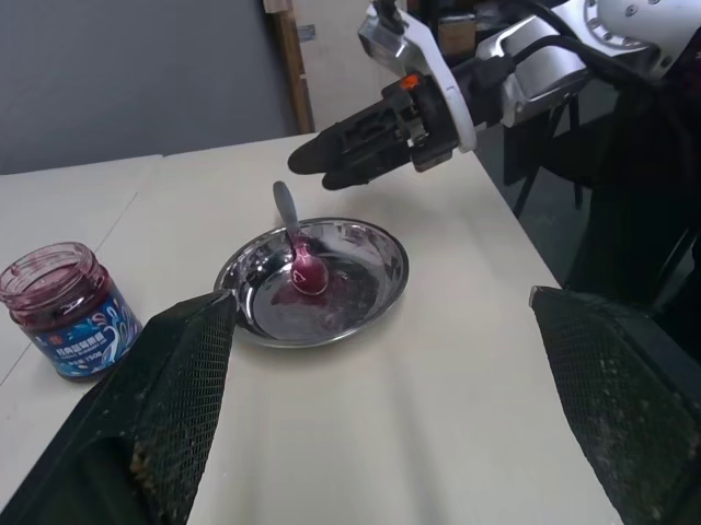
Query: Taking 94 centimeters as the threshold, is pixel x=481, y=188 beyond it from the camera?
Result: No
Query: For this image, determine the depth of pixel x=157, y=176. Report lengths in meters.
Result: 0.561 meters
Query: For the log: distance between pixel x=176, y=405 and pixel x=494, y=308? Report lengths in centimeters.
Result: 25.6 centimeters
